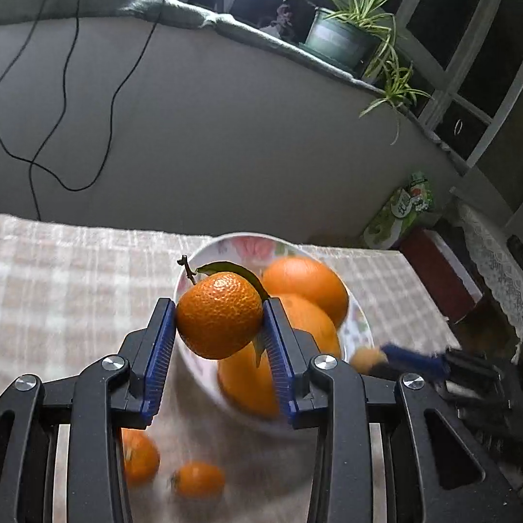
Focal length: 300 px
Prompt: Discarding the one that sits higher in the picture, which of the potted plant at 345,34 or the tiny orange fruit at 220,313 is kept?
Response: The tiny orange fruit

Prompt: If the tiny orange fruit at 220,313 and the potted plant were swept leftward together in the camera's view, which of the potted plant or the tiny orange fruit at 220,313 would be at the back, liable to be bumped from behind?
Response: The potted plant

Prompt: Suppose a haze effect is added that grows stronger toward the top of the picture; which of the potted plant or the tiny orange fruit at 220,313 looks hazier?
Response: The potted plant

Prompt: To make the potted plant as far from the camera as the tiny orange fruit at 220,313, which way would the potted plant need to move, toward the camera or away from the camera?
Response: Toward the camera

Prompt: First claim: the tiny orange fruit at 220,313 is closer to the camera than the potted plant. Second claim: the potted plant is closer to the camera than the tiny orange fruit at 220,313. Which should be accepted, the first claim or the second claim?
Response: The first claim

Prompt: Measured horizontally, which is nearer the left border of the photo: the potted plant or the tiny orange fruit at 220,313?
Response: The tiny orange fruit

